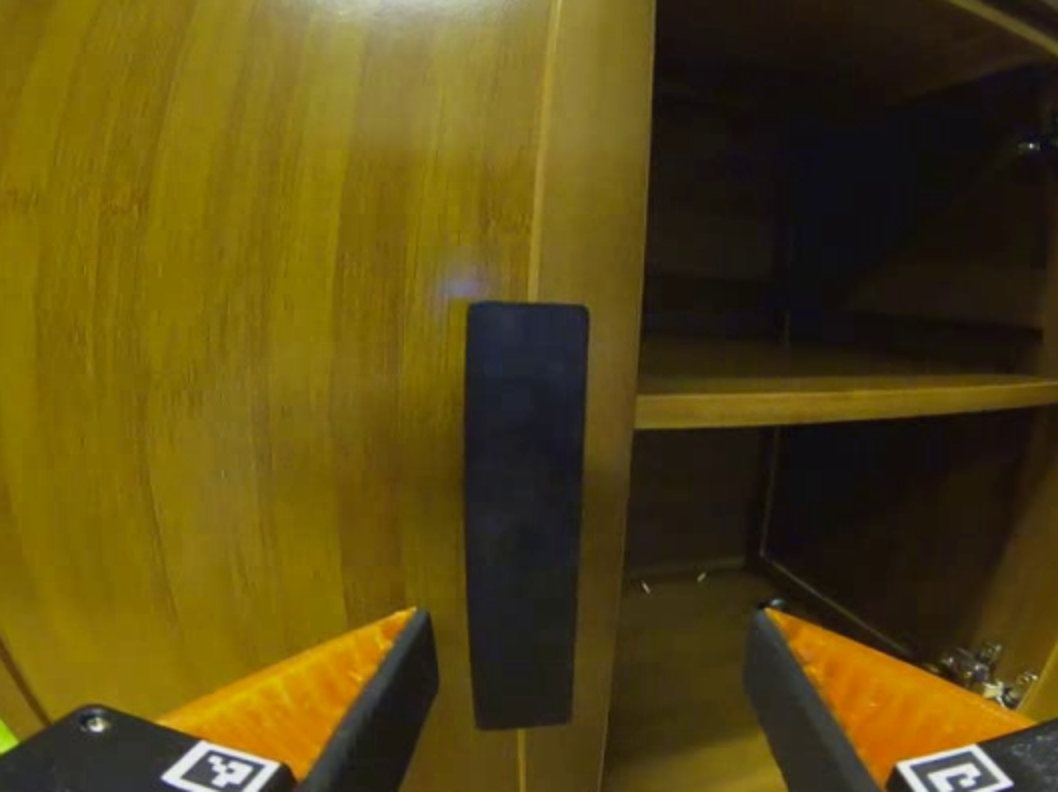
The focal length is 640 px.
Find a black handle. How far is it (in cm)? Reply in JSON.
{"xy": [523, 333], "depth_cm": 13.7}
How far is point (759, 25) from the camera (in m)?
0.283
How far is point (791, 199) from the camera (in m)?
0.504
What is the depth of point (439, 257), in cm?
15.6
